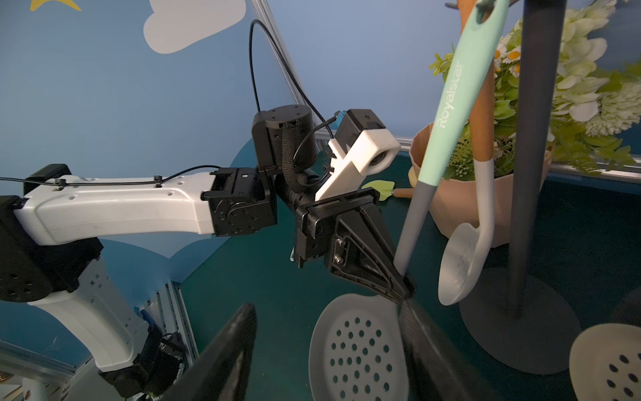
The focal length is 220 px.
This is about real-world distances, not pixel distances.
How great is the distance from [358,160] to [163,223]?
240 millimetres

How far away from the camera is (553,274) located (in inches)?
13.93

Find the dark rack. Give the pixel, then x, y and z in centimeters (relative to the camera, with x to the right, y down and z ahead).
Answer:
(530, 138), at (16.8, -3.6, 18.0)

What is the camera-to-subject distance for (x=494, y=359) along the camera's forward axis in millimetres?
314

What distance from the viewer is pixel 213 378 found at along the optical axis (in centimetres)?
6.1

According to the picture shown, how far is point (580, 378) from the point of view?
0.205 meters

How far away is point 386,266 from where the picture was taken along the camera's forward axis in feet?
0.617

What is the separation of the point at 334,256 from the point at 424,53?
0.486 meters

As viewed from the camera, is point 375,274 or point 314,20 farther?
point 314,20

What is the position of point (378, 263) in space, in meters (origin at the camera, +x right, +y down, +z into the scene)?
(0.050, 0.061, 0.194)

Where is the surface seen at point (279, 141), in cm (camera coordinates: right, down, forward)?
(-4.8, -5.0, 25.8)

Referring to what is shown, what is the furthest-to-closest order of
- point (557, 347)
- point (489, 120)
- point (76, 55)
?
point (76, 55), point (557, 347), point (489, 120)

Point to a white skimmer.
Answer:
[465, 257]

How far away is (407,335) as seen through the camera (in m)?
0.089

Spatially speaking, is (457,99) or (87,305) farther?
(87,305)

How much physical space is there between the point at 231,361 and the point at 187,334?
63.9 cm

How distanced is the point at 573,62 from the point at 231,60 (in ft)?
2.559

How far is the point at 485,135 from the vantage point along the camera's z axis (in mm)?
202

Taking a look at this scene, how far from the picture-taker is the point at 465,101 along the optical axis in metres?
0.118
